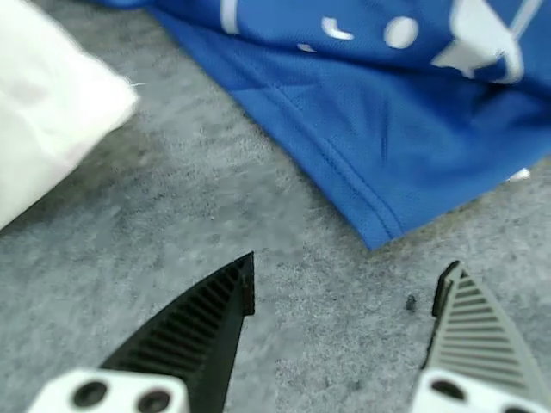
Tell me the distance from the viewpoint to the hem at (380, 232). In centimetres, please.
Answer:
16 cm.
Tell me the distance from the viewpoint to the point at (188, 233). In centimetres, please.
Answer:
18 cm.
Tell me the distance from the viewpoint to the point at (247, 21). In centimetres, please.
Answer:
16 cm.
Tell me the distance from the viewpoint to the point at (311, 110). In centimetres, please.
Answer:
17 cm.
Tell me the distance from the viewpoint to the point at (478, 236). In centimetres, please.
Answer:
19 cm.
